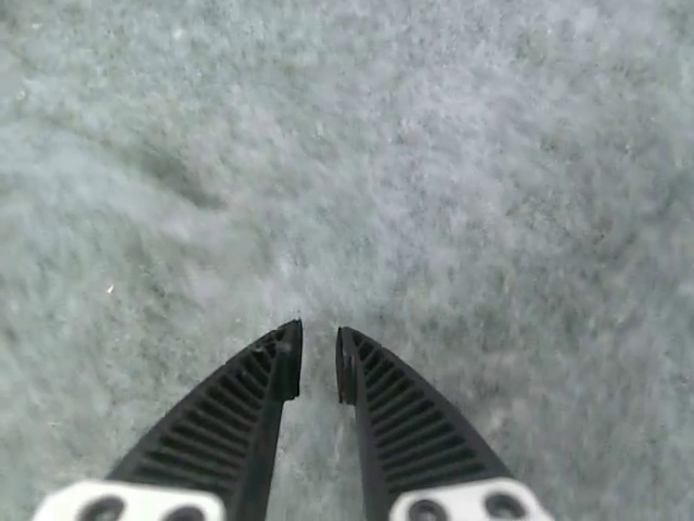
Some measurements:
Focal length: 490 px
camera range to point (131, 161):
17 cm
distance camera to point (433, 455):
9 cm
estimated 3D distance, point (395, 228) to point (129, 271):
9 cm
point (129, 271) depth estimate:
16 cm
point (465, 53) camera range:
18 cm
